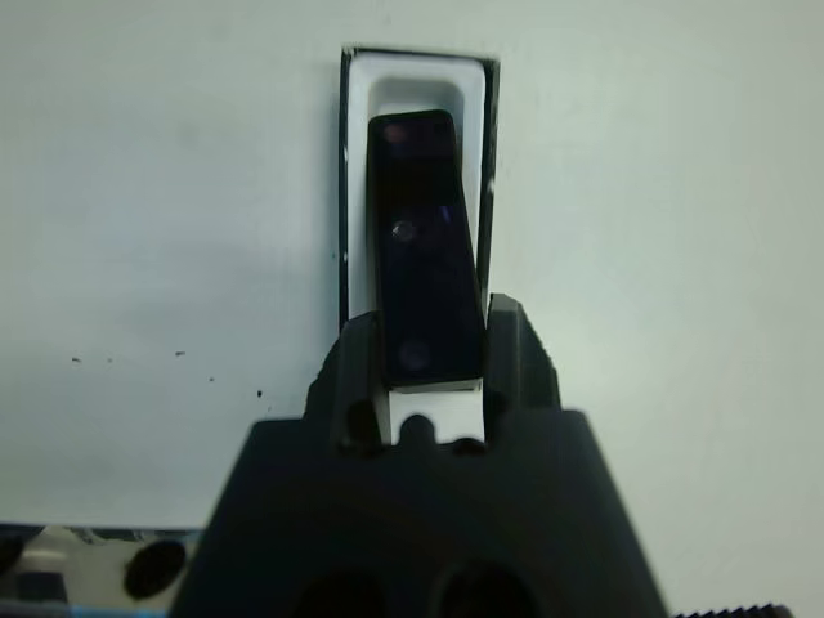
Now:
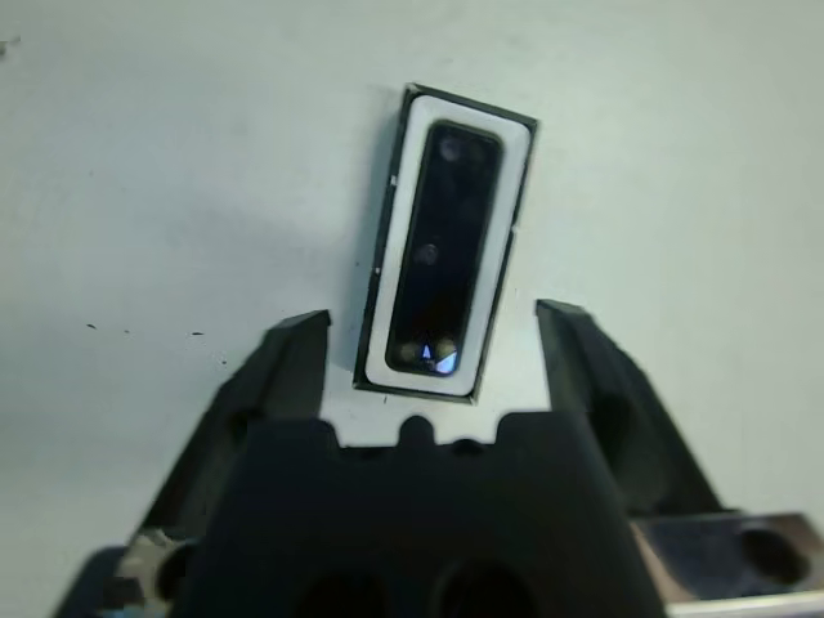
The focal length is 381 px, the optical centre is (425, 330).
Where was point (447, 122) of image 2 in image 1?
[392, 81]
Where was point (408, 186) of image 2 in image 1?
[359, 156]
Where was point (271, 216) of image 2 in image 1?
[232, 221]
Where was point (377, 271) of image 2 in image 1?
[345, 256]
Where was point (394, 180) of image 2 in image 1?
[346, 155]
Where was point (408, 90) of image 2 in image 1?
[344, 54]
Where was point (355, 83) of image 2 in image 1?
[295, 63]
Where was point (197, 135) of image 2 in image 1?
[145, 150]
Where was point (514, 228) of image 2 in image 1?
[489, 186]
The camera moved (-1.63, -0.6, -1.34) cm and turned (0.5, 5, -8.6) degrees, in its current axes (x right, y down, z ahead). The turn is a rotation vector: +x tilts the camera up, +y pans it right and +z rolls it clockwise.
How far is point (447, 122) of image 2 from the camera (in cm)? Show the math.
Match in image 1: (392, 81)
Lens distortion: small
With the camera's turn undone = (392, 81) rotated by (-0.5, -5, 8.6) degrees = (396, 79)
Disparity in x = 396 - 447 = -51 px
Pixels from centre = 396 - 425 = -29 px
Depth = (focal length * move right - pixels from centre * move ahead) / disparity = (381 * (-1.63) - (-29) * (-1.34)) / (-51) = (-621.03 - 38.86) / (-51) = -659.89 / (-51) = 12.9 cm
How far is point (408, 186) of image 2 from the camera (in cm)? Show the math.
Match in image 1: (359, 156)
Lens distortion: small
With the camera's turn undone = (359, 156) rotated by (-0.5, -5, 8.6) degrees = (352, 147)
Disparity in x = 352 - 408 = -56 px
Pixels from centre = 352 - 425 = -73 px
Depth = (focal length * move right - pixels from centre * move ahead) / disparity = (381 * (-1.63) - (-73) * (-1.34)) / (-56) = (-621.03 - 97.82) / (-56) = -718.85 / (-56) = 12.8 cm
